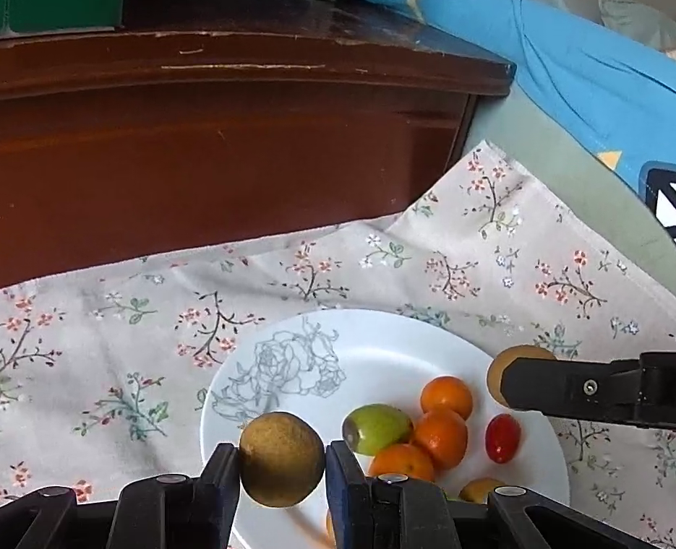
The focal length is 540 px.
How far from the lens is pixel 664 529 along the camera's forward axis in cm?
26.9

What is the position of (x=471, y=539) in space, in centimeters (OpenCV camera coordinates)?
(2.6, 4.9, 9.0)

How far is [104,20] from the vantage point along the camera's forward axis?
0.752 feet

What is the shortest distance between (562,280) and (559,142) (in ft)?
0.350

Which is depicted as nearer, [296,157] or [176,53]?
[176,53]

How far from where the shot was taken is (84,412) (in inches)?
9.85

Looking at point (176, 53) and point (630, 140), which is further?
point (630, 140)

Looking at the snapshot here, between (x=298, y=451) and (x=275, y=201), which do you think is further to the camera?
(x=275, y=201)

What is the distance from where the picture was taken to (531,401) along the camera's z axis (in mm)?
181

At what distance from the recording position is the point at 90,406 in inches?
10.07

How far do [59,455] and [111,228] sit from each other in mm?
150

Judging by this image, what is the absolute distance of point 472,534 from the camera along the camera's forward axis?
91 mm

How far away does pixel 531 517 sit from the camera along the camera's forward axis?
0.087 metres

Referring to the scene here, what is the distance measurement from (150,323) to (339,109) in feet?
0.621

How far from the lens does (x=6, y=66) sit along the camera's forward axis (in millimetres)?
211

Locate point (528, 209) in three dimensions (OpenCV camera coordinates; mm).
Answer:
(152, -54, 413)

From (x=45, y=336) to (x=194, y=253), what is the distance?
0.390ft

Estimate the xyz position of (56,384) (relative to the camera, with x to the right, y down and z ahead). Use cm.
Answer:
(-15.2, 5.8, 26.0)

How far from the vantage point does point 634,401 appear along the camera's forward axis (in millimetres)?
142

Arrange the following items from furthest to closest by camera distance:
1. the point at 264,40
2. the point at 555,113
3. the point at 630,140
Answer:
the point at 555,113 → the point at 630,140 → the point at 264,40

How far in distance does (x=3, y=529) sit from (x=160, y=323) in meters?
0.239

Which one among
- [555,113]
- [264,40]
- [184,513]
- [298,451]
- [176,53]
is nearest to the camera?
[184,513]

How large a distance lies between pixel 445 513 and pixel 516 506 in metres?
0.014
